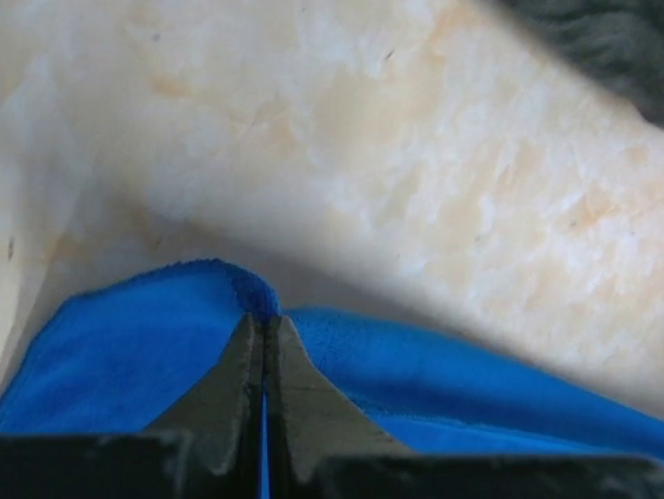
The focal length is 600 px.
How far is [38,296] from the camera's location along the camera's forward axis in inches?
8.29

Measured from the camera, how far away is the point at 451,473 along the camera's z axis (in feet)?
0.109

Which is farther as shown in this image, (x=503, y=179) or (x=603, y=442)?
(x=603, y=442)

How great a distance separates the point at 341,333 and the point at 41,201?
15.5cm

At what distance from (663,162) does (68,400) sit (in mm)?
453

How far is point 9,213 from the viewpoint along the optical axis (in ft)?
0.647

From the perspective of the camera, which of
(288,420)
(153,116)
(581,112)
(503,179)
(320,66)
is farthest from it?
(581,112)

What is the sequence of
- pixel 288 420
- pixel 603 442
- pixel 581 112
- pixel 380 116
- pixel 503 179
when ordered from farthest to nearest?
1. pixel 603 442
2. pixel 581 112
3. pixel 503 179
4. pixel 380 116
5. pixel 288 420

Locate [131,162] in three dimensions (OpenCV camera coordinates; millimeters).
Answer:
(-76, -33, 221)

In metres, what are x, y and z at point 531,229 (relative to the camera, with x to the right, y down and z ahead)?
(0.124, -0.013, 0.396)

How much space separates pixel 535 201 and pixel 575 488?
0.377 metres

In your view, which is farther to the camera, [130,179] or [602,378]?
[602,378]

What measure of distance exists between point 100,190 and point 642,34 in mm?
252

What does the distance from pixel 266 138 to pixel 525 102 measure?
17.6cm

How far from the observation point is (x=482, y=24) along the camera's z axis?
12.61 inches

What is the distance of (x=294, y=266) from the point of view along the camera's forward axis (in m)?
0.284

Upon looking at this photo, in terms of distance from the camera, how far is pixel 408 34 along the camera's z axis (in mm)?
291

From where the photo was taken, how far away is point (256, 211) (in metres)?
0.262

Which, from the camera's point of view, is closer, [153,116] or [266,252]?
[153,116]

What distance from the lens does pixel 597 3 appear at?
270mm

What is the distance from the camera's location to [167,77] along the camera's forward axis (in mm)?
221

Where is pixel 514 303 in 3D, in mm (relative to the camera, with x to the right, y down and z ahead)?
(117, 35, 407)

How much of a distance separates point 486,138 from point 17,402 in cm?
27.0
